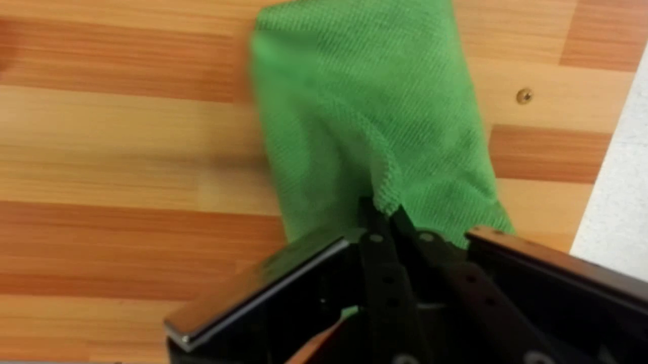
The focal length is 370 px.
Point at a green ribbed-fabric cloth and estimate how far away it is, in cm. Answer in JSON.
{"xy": [372, 123], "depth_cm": 17.1}
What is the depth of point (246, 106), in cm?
19.0
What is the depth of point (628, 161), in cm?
82.4
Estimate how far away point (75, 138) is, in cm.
19.2
